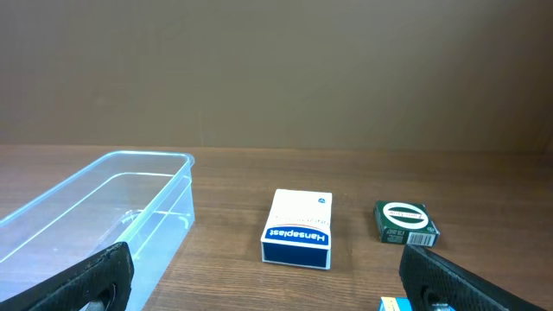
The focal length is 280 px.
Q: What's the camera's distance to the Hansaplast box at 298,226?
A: 13.0 in.
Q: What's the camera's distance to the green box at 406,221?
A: 14.0 in.
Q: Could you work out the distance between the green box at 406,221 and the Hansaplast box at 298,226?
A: 5.6 in.
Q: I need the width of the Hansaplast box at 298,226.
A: 3.1 in.
